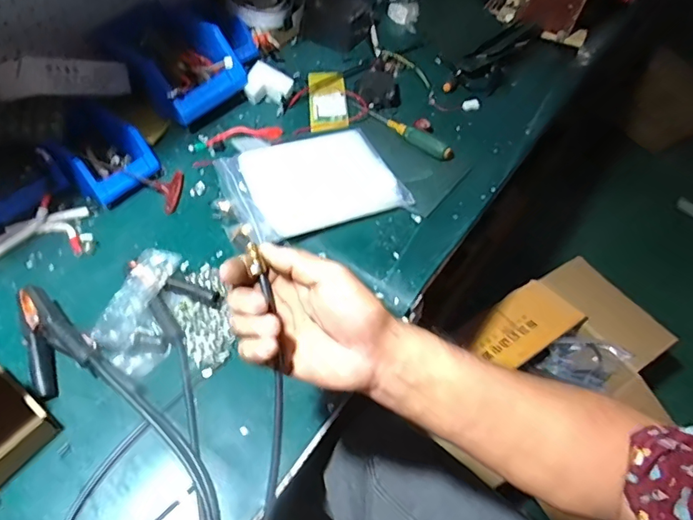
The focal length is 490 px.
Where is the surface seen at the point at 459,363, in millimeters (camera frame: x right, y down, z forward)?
(85, 79, 382)

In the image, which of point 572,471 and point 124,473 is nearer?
point 572,471

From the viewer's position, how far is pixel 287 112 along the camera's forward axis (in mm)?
937

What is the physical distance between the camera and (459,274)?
4.781 feet

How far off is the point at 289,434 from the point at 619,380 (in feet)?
3.162

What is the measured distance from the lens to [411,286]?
0.708 meters

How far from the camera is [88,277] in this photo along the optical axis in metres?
0.660

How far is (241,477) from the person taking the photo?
533 mm

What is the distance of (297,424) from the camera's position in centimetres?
57.0

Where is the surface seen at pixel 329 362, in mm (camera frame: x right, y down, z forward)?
(-14, 78, 368)

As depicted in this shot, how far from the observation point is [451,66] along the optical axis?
102.8 centimetres

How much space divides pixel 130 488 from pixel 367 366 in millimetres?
341

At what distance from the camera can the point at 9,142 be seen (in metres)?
0.683

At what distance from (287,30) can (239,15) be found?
100 mm

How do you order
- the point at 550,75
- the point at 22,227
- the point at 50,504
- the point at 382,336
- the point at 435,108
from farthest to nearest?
1. the point at 550,75
2. the point at 435,108
3. the point at 22,227
4. the point at 50,504
5. the point at 382,336

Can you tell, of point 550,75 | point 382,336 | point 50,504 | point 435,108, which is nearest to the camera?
point 382,336

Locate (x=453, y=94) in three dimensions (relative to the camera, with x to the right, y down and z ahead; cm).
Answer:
(20.7, -32.6, 100.0)

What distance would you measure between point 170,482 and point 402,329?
0.344 metres

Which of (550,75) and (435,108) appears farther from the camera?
(550,75)

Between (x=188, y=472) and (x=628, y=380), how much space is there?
1.078m

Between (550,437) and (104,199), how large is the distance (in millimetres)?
664

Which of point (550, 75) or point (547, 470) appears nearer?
point (547, 470)

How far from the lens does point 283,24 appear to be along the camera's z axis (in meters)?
0.981
